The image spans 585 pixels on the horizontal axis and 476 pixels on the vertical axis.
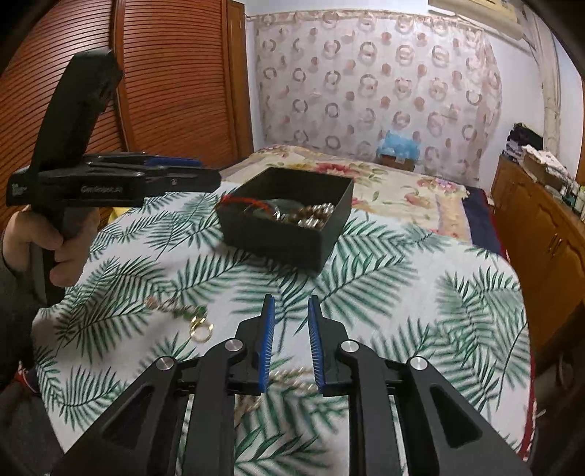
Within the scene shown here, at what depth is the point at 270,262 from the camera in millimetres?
249

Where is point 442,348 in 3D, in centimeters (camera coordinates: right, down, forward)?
(13.2, 8.8, 15.0)

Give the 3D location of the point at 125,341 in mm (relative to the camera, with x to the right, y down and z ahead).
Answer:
(-169, 95, 168)

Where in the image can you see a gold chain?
(293, 377)

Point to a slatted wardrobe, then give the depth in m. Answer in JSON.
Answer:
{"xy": [165, 73], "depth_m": 0.682}

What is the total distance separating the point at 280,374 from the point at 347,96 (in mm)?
2111

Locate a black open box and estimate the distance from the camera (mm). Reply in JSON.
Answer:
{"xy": [278, 238], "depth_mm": 223}

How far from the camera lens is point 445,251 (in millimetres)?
239

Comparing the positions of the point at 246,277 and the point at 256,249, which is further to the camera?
the point at 256,249

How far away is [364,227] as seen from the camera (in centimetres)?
28.6

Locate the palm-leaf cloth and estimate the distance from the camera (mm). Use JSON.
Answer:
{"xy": [402, 293], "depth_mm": 202}

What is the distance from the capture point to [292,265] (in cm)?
24.0

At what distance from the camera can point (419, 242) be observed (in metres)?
0.255

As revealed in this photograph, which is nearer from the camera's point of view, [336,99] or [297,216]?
[297,216]

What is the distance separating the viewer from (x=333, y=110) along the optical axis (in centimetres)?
176.0

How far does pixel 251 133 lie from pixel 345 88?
3.618 ft

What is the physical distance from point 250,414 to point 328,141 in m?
2.192

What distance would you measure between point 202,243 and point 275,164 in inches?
41.80

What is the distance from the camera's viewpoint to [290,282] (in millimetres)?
225

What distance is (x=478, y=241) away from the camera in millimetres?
673

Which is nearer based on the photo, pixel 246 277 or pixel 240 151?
pixel 246 277
